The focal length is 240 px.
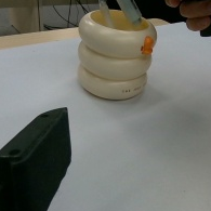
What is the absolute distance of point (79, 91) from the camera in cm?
34.2

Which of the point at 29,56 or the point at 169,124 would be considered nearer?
the point at 169,124

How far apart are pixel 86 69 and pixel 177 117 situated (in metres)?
0.139

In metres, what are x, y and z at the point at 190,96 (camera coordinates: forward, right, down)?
(0.358, 0.135, -0.014)

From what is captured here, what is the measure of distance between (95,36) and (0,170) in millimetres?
236

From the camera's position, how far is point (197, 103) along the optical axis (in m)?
0.345

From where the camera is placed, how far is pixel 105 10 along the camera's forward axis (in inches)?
12.64

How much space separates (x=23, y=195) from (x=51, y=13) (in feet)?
7.193

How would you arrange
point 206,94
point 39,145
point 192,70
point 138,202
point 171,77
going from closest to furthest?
1. point 39,145
2. point 138,202
3. point 206,94
4. point 171,77
5. point 192,70

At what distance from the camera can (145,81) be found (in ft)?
1.104

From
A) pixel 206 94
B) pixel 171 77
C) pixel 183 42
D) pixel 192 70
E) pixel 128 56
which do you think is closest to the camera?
pixel 128 56

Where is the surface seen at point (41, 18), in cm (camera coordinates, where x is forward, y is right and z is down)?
(174.2, -44.7, -61.7)

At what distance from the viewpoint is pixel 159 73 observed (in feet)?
1.332

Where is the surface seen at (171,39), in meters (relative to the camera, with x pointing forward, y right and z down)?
(0.545, 0.158, -0.158)

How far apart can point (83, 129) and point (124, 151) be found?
5.7 cm

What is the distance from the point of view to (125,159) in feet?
0.823

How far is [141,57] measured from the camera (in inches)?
11.62

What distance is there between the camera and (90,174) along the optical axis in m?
0.233

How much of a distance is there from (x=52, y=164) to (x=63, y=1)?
6.080ft

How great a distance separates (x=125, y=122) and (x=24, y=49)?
0.780 ft

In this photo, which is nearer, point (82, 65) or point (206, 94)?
point (82, 65)

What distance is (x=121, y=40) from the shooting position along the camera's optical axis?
0.271 meters

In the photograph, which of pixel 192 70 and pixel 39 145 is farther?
pixel 192 70
